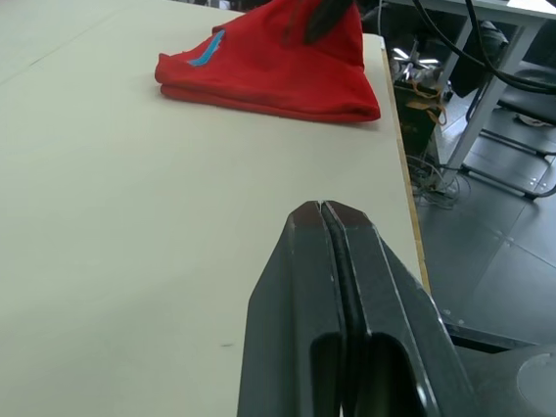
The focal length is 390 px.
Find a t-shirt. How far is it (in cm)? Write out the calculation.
Position in the image: (269, 65)
Opposite edges: (160, 89), (362, 47)
Size in the image = √((362 − 160)² + (89 − 47)²) = 206 px
Real size ≈ 22.8 cm
Depth = focal length × real size / size in the image = 390 × 22.8 / 206 = 43.2 cm
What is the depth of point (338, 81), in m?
0.417
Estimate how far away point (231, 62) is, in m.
0.421
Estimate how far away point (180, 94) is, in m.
0.376
